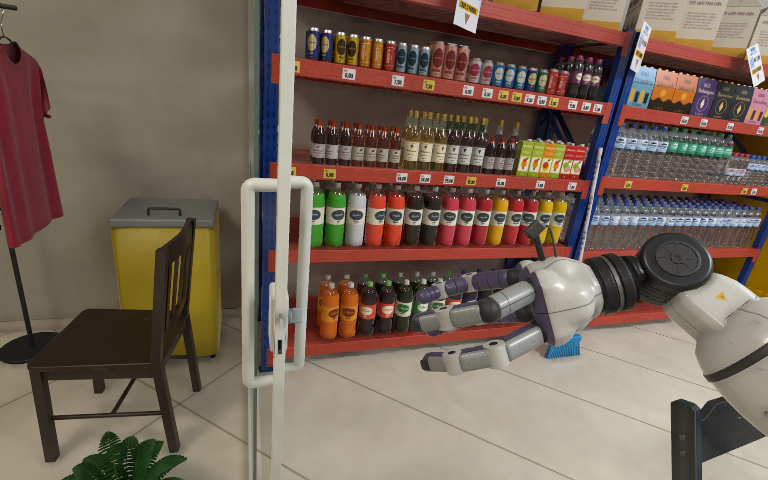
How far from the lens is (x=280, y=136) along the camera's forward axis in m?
0.605

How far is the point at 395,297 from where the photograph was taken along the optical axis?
249.5 cm

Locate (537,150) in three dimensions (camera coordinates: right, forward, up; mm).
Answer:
(893, 2298, 520)

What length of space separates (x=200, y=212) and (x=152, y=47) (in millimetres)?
883

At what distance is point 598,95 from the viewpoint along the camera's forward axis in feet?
8.360

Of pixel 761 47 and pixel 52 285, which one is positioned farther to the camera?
pixel 761 47

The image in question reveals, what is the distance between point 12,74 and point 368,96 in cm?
165.1

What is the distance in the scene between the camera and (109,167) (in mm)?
2169

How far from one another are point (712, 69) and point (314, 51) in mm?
2988

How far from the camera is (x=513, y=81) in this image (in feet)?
6.916

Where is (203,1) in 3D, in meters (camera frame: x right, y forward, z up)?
(-0.933, 2.043, 1.233)

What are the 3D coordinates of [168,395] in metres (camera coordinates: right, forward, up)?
(-0.869, 1.594, -0.627)

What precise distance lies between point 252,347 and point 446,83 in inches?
64.07

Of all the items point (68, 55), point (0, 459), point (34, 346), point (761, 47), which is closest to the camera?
point (0, 459)

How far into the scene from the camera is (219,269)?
2398 millimetres

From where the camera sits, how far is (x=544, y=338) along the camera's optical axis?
525 mm

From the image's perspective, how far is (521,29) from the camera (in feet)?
7.644

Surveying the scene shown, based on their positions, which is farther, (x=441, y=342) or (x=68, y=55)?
(x=441, y=342)

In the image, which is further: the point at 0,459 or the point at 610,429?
the point at 610,429

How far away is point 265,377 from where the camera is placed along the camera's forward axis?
0.847 m

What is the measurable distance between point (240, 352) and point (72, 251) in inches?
43.62

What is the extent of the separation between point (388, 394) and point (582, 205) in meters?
1.673

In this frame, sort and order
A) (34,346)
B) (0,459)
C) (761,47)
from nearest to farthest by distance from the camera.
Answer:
1. (0,459)
2. (34,346)
3. (761,47)
